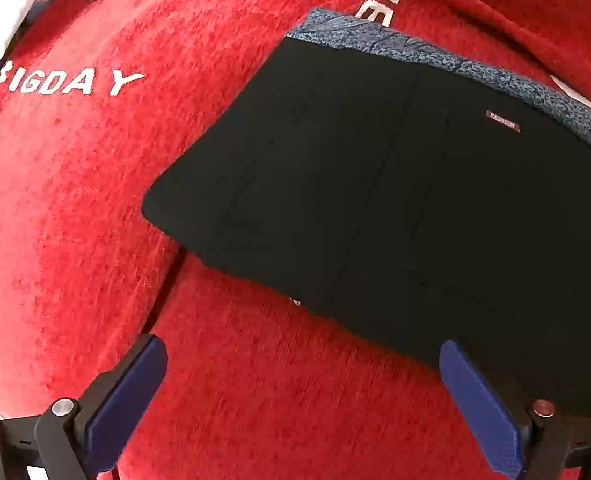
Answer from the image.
**How far from the camera would you say the red blanket at (246,412) is? Answer in millimetres. Just the number.**
161

**Along the viewing direction, how far away is pixel (210,329)? Answer in millimetres. Just the number.**
172

**How big is the depth gap between the blue-grey waistband at (488,74) and pixel (469,478)? Answer in millimetres. Just the number.**
23

**If I drew a straight line from the blue-grey waistband at (488,74) to the red blanket at (246,412), how long would it be? Answer in millimetres. Just the number.**
247

**Pixel (263,46) or pixel (319,441), farther from camera?**
pixel (263,46)

